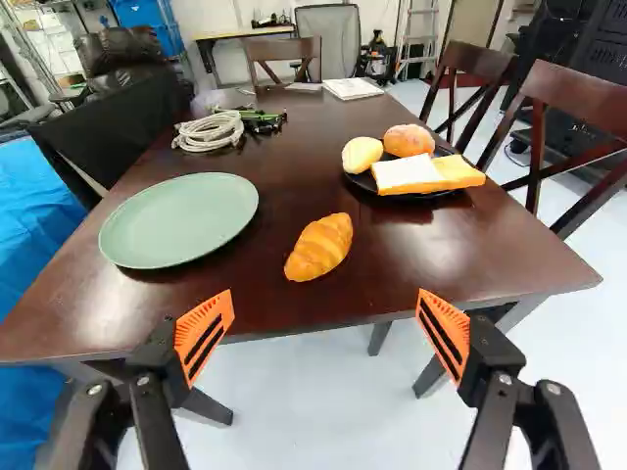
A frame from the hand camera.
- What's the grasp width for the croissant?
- 6.6 centimeters
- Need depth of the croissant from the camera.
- 30.1 centimeters
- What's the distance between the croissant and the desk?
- 15.2 centimeters
